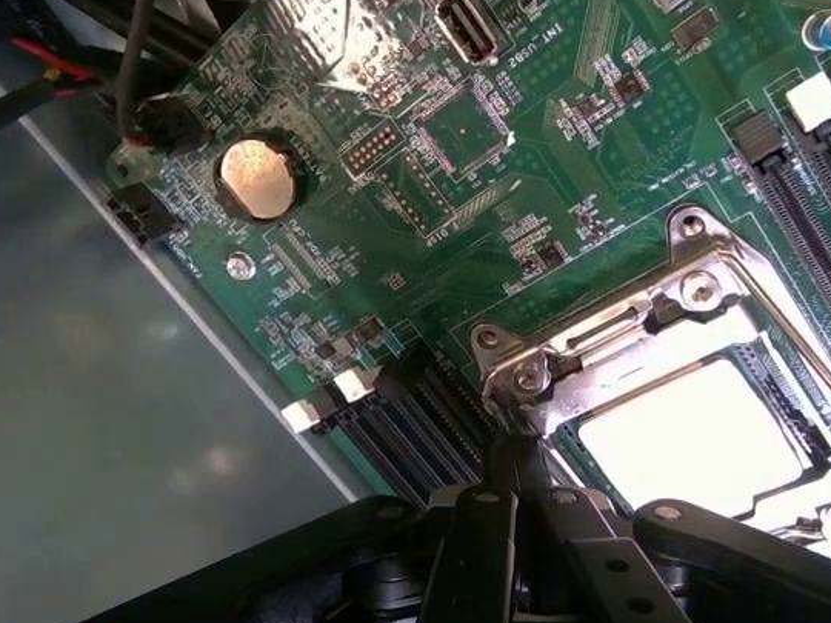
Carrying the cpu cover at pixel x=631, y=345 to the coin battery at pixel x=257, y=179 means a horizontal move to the left in the frame.
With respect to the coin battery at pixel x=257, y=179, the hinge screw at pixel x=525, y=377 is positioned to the right in the frame.
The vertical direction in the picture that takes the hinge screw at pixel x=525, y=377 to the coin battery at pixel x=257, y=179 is up.
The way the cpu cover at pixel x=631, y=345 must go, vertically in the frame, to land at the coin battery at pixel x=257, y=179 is up.
